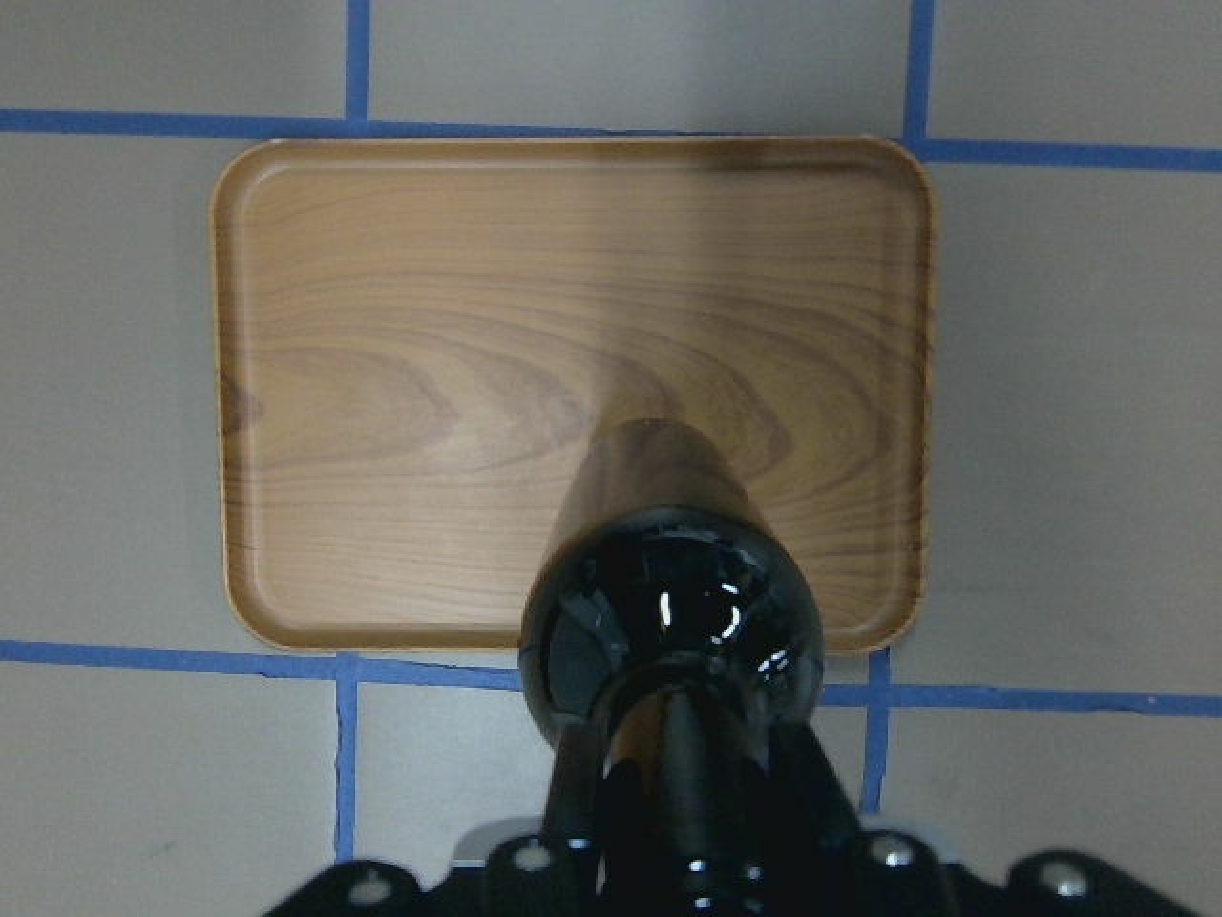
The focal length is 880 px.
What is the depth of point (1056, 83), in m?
0.38
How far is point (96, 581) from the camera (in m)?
0.41
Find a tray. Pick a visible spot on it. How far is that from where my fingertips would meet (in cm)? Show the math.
Where the fingertips would meet: at (684, 778), depth ≈ 16.0 cm
Tray: at (443, 310), depth ≈ 39.1 cm
Ahead = object depth - fingertip depth = 39.1 - 16.0 = 23.1 cm
Right of the fingertips ≈ -8.9 cm
Down from the fingertips ≈ -12.3 cm
Straight-line distance = √(ahead² + right² + down²) = √(23.1² + (-8.9)² + (-12.3)²) = 27.6 cm
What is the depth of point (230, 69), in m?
0.39
